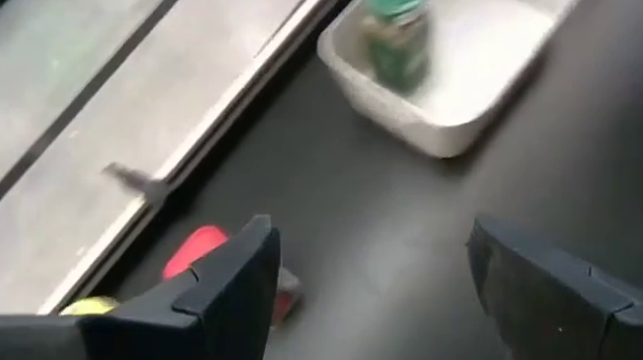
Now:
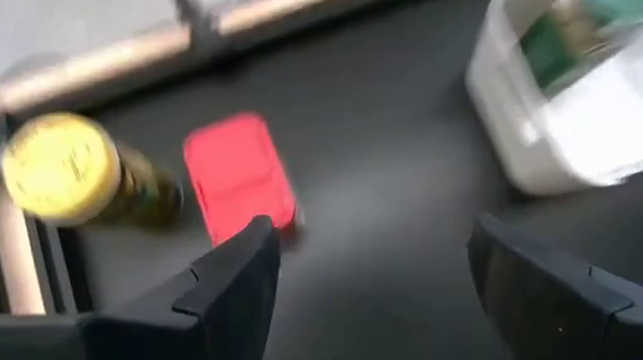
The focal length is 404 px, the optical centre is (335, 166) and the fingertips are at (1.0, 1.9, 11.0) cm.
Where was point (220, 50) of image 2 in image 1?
[169, 192]
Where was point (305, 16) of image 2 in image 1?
[217, 133]
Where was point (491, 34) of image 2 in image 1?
[337, 71]
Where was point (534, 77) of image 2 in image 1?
[384, 82]
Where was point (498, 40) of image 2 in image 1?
[342, 72]
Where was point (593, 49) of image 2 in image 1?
[406, 35]
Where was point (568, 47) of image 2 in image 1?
[390, 46]
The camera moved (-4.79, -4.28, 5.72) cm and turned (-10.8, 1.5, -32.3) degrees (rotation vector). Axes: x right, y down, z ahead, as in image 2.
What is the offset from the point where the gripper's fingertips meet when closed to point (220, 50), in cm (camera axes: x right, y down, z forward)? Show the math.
Match in image 1: (169, 192)
Lens distortion: small
With the camera's turn undone = (169, 192) rotated by (10.8, -1.5, 32.3) degrees = (186, 20)
Disparity in x = 186 − 220 = -34 px
Pixels from centre = 186 − 335 = -149 px
Depth = (focal length × move right − pixels from centre × move ahead) ÷ disparity = (404 × (-4.79) − (-149) × 5.72) ÷ (-34) = (-1935.16 − (-852.28)) ÷ (-34) = -1082.88 ÷ (-34) = 31.8 cm
Right of the camera = (x − centre x) × depth ÷ focal length = (220 − 335) × 31.8 ÷ 404 = -9.1 cm
Down from the camera = (y − centre y) × depth ÷ focal length = (50 − 166) × 31.8 ÷ 404 = -9.1 cm
Offset = (right, down, depth) − fingertips = (-9.1, -9.1, 31.8) − (1.0, 1.9, 11.0) = (-10.1, -11.0, 20.8) cm
Is that point where the fingertips would close? no
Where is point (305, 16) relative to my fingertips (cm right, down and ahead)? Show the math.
Match in image 1: (217, 133)
Lens distortion: small
With the camera's turn undone = (217, 133) rotated by (10.8, -1.5, 32.3) degrees = (260, -8)
Disparity in x = 260 − 305 = -45 px
Pixels from centre = 260 − 335 = -75 px
Depth = (focal length × move right − pixels from centre × move ahead) ÷ disparity = (404 × (-4.79) − (-75) × 5.72) ÷ (-45) = (-1935.16 − (-429)) ÷ (-45) = -1506.16 ÷ (-45) = 33.5 cm
Right of the camera = (x − centre x) × depth ÷ focal length = (305 − 335) × 33.5 ÷ 404 = -2.5 cm
Down from the camera = (y − centre y) × depth ÷ focal length = (16 − 166) × 33.5 ÷ 404 = -12.4 cm
Offset = (right, down, depth) − fingertips = (-2.5, -12.4, 33.5) − (1.0, 1.9, 11.0) = (-3.5, -14.3, 22.5) cm
Is that point where the fingertips would close? no
